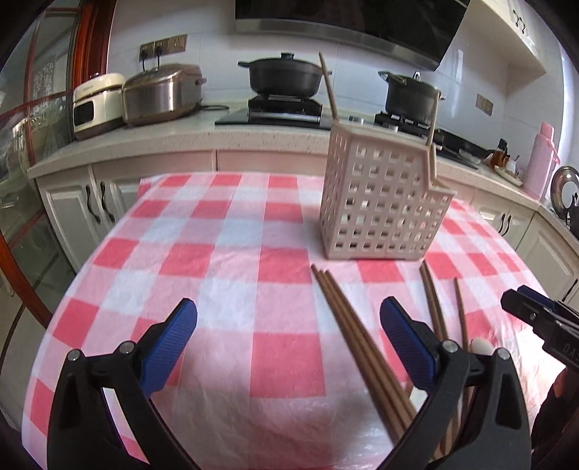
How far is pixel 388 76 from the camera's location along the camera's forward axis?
55.3 cm

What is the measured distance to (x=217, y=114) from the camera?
65.1 cm

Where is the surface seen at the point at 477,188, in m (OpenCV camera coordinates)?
(0.573, -0.150, 0.485)

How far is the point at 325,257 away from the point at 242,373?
162 millimetres

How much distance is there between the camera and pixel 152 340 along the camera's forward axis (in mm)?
70

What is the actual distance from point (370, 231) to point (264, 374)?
179 millimetres

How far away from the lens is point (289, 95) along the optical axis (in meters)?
0.560

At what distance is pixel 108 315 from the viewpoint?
16.0 centimetres

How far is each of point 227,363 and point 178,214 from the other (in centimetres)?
24.3

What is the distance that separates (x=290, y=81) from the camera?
52.0cm

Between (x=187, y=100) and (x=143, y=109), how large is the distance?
160 millimetres

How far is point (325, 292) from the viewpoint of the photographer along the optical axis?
21.7cm

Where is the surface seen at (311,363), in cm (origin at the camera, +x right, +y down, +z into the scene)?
(1.8, 10.0, 15.7)

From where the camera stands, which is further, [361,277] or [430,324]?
[361,277]

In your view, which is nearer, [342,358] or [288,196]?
[342,358]

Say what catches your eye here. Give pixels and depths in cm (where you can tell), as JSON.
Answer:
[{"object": "red-checked tablecloth", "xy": [235, 253], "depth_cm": 25.5}, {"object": "white spoon", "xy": [482, 344]}, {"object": "pink flask", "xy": [542, 158]}, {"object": "beige perforated basket", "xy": [379, 203], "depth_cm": 21.4}]

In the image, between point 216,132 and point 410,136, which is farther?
point 216,132

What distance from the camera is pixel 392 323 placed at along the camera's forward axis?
9.6 centimetres
